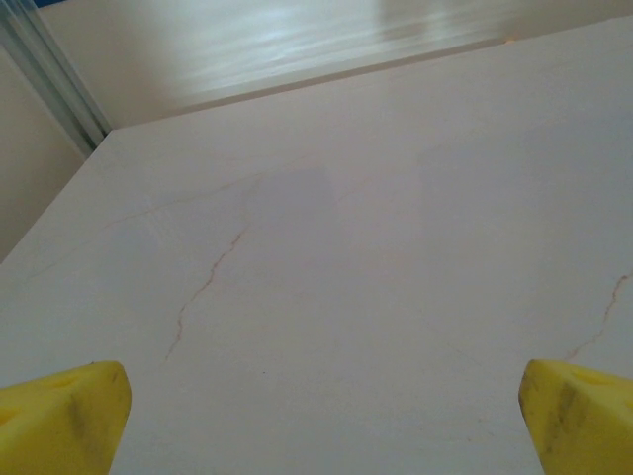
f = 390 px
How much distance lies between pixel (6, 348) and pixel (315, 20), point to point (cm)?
38.2
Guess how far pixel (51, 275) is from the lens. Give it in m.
0.277
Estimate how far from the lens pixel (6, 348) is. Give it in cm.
23.4
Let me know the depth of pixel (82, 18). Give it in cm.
40.4
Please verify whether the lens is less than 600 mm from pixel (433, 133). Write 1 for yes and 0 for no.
1
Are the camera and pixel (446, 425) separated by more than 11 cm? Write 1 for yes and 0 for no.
1
